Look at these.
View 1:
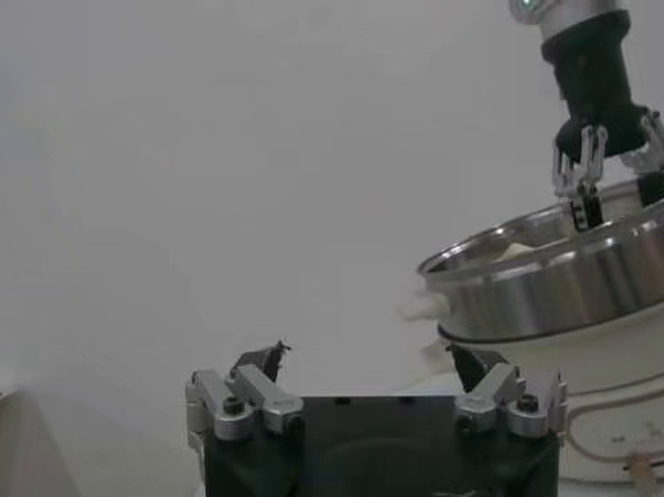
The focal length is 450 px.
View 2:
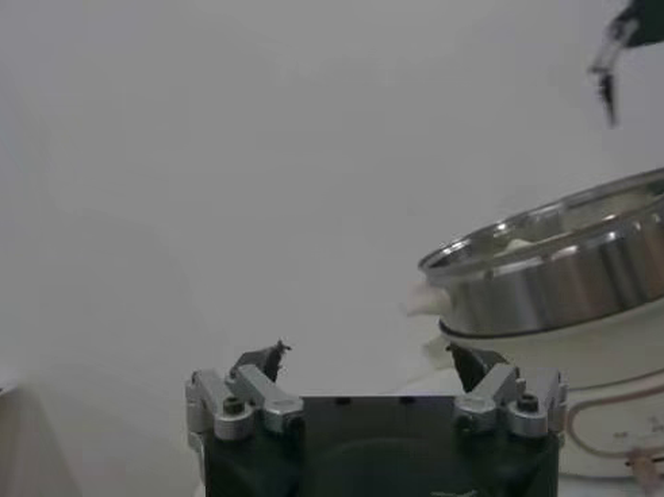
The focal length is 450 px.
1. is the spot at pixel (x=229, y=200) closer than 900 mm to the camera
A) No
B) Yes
B) Yes
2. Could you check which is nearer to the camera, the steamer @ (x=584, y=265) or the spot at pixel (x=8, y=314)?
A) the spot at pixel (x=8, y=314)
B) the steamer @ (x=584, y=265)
B) the steamer @ (x=584, y=265)
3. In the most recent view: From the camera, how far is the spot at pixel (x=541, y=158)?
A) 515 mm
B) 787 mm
B) 787 mm
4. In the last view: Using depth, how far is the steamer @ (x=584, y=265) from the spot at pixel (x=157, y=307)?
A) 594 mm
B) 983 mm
A) 594 mm
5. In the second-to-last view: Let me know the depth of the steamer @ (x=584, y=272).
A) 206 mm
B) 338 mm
B) 338 mm
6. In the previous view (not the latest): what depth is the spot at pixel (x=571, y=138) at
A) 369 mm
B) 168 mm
A) 369 mm
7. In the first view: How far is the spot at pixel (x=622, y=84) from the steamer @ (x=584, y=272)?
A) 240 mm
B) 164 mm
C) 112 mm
B) 164 mm
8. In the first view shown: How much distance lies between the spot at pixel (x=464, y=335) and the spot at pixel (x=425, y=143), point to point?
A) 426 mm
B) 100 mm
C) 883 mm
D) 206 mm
A) 426 mm
